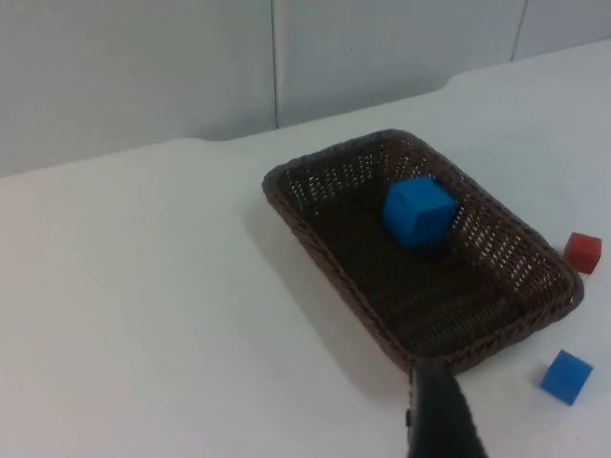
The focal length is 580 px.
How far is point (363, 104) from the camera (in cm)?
86.8
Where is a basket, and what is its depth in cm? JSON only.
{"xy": [315, 243], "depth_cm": 54.1}
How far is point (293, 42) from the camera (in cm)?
74.7
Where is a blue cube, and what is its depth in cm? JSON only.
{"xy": [419, 210], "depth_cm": 57.5}
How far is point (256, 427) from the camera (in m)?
0.478
